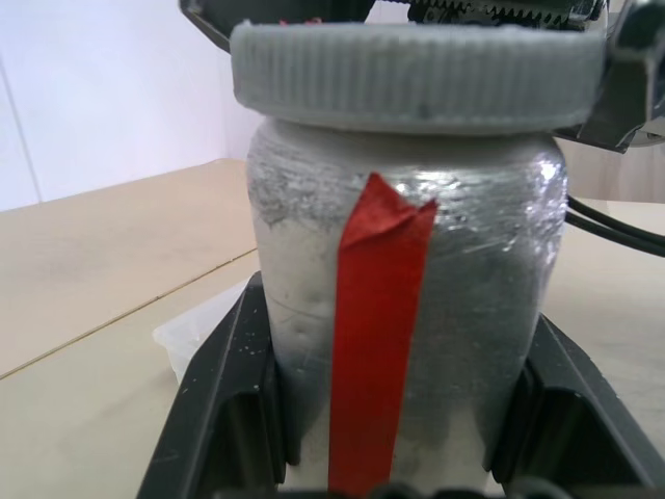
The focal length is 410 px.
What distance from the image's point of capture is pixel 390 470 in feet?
0.208

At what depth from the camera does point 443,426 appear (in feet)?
0.197

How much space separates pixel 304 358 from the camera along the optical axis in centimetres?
5.9

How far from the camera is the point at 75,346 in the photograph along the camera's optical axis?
0.858ft

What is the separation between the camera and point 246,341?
6.5 centimetres

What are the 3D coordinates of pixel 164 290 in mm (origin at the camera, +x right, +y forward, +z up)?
(-137, 333, -31)

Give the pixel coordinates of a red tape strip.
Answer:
(373,344)

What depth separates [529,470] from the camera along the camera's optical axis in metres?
0.063

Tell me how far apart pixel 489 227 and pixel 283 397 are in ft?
0.134

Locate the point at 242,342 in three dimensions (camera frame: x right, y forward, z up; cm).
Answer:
(-1.4, 6.5, -1.4)

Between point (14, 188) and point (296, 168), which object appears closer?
point (296, 168)

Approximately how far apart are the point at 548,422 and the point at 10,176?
667mm

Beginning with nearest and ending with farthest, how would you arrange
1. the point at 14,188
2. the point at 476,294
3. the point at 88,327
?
the point at 476,294
the point at 88,327
the point at 14,188

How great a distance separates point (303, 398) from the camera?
62 mm

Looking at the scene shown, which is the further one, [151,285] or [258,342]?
[151,285]

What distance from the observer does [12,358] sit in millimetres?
248

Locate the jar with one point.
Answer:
[405,301]
